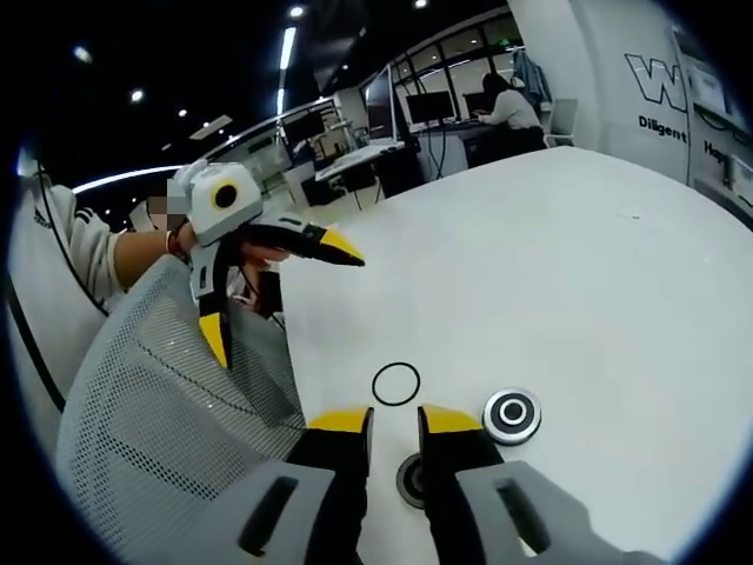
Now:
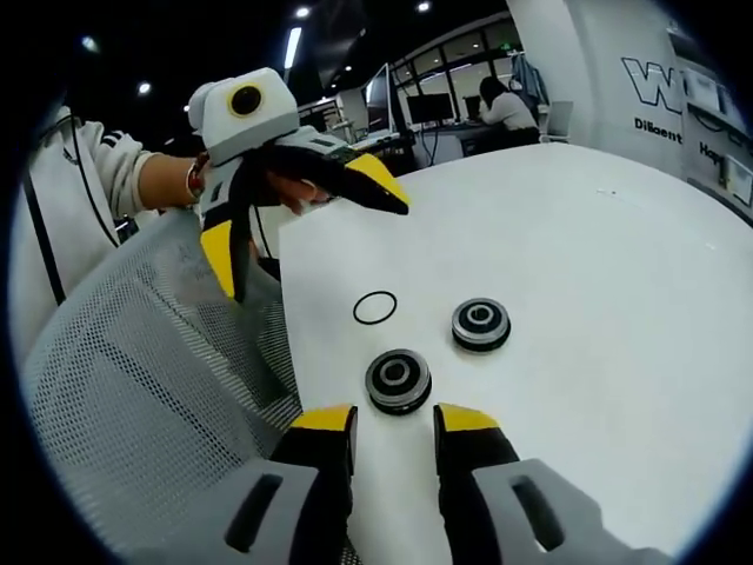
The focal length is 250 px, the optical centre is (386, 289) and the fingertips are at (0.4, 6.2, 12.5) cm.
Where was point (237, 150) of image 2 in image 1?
[217, 234]
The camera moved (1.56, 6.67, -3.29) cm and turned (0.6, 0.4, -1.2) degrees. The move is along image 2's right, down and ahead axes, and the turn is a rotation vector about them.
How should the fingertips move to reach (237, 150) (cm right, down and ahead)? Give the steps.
Match in image 1: (217, 234)
Lens distortion: too large to triangulate
Depth by eye ≈ 14.1 cm
Right of the camera ≈ -11.2 cm
Down from the camera ≈ -10.5 cm
Offset = (right, down, depth) - fingertips = (-11.2, -10.5, 14.1) - (0.4, 6.2, 12.5) = (-11.6, -16.7, 1.6) cm
Would the fingertips close on that exact spot? no
